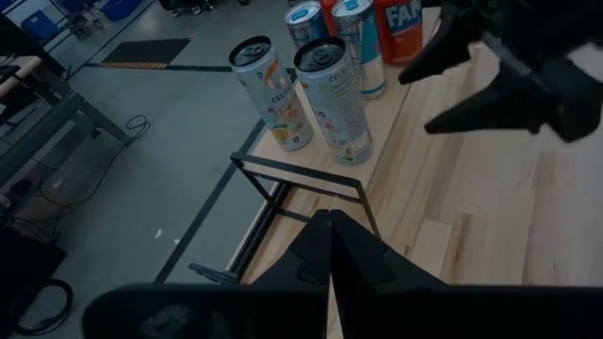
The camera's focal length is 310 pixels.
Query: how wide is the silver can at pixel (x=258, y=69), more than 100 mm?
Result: nope
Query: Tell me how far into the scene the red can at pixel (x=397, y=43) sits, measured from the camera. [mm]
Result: 447
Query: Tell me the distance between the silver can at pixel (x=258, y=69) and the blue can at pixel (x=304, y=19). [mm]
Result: 116
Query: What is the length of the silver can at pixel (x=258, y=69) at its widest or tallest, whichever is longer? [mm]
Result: 157
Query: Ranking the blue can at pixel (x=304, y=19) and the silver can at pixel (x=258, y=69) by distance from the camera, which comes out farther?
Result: blue can
